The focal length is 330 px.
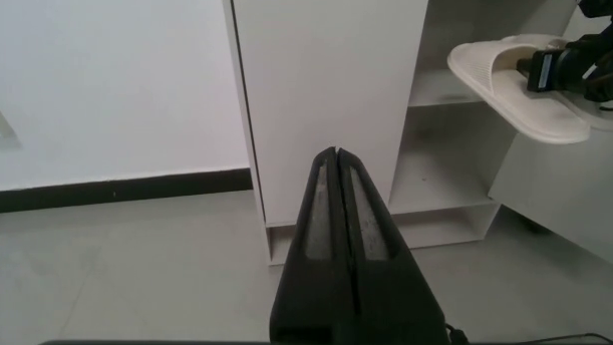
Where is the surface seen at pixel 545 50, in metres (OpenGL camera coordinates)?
(0.228, 0.116, -0.308)

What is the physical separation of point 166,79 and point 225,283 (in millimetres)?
400

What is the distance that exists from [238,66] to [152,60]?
1.012ft

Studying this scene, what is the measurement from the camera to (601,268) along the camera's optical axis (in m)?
0.640

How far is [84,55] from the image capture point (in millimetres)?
576

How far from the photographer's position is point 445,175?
64.6cm

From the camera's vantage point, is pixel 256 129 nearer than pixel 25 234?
Yes

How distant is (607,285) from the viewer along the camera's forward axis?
61.6 cm

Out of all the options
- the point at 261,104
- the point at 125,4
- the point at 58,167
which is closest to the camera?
the point at 261,104

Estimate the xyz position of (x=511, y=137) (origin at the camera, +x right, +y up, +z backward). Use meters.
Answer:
(0.335, 0.057, -0.530)

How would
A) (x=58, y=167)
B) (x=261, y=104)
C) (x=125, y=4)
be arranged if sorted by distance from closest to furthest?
(x=261, y=104), (x=125, y=4), (x=58, y=167)

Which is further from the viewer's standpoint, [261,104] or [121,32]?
[121,32]

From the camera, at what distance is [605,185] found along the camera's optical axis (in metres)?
0.456

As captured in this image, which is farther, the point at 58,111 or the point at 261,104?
the point at 58,111

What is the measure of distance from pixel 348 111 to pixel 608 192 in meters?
0.391

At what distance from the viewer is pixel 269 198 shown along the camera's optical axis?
1.680ft

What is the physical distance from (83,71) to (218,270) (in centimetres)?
44.1

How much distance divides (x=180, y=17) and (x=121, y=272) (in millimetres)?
490

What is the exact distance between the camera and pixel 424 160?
2.217ft

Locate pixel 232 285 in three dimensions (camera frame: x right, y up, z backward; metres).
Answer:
(-0.141, -0.213, -0.619)

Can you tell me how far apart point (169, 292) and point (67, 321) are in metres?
0.174

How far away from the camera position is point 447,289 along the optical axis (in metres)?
0.613

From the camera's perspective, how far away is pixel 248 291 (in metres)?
0.611
